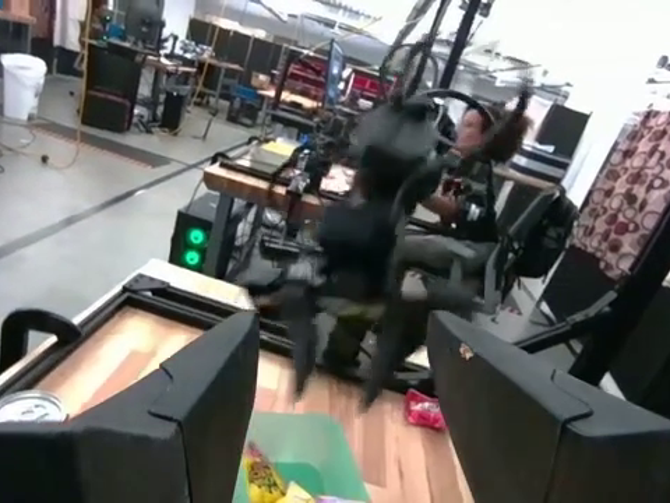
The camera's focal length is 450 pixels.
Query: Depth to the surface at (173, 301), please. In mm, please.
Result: ~770 mm.
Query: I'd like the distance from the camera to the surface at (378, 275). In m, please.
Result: ~0.345 m.
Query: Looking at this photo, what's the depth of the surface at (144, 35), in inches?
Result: ~201.6 in.
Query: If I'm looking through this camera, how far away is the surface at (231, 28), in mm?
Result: ~5228 mm.
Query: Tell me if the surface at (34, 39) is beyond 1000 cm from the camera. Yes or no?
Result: No.
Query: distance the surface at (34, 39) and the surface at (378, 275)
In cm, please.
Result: ~622.3 cm.
